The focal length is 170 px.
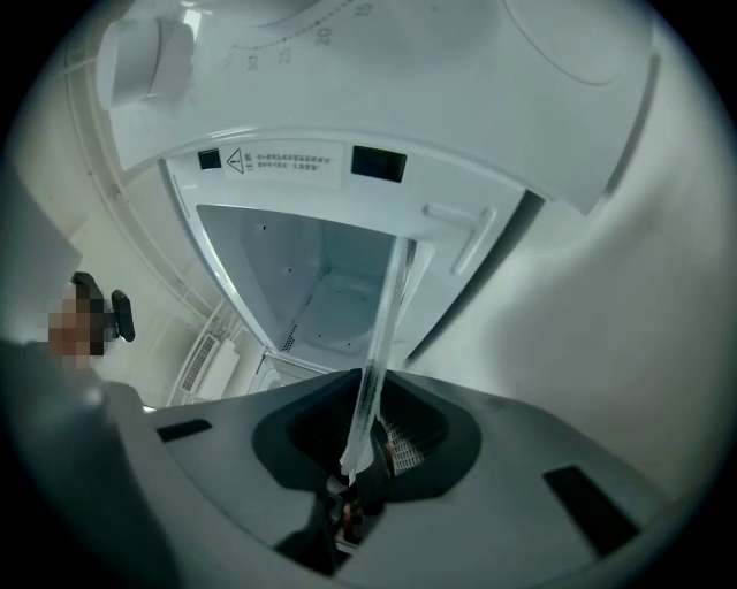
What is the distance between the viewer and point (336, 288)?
43.3cm

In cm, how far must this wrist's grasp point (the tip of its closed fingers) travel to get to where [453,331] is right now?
9.1

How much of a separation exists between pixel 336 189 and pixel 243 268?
0.538 ft

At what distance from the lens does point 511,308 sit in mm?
83

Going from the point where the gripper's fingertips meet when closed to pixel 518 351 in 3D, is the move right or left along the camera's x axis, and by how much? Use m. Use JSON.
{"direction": "right", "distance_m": 0.083}

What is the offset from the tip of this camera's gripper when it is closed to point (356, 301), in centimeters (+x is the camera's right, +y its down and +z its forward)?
(-2.8, -2.7, 31.4)

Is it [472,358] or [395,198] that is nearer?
[395,198]

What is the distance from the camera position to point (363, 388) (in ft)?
0.33

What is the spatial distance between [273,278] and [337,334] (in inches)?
6.76

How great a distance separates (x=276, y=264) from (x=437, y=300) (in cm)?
25.7

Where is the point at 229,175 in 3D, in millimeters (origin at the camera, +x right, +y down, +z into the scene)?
(-82, -67, 73)

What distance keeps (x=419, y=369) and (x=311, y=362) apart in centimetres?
20.0

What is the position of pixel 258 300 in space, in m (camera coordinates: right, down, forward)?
(-0.154, 0.013, 0.215)

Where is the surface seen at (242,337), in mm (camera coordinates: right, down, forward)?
(-2209, 795, 2544)

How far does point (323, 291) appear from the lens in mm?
417

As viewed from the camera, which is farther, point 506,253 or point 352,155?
point 506,253

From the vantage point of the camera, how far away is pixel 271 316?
0.26 m

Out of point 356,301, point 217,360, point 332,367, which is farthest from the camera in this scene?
point 217,360

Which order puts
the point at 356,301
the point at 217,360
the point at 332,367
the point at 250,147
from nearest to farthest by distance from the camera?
the point at 250,147
the point at 332,367
the point at 356,301
the point at 217,360

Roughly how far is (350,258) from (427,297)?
0.35 meters

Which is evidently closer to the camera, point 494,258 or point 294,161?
point 294,161

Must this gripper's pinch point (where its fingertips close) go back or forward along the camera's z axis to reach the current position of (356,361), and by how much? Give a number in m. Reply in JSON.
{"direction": "forward", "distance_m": 0.211}

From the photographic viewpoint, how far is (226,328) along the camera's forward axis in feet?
7.21

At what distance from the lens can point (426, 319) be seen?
5.20 inches

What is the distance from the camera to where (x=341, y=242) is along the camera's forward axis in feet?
1.33

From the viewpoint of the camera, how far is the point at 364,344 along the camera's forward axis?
35.0 cm

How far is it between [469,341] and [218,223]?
9.12 inches
